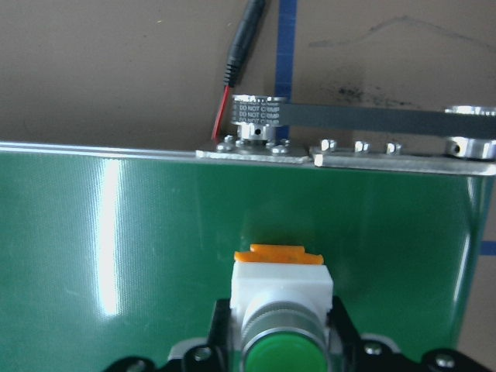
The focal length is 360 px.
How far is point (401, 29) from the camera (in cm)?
20.3
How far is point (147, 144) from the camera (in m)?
0.225
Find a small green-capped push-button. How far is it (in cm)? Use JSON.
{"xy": [284, 352], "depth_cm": 12.2}
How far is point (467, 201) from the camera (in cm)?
15.3
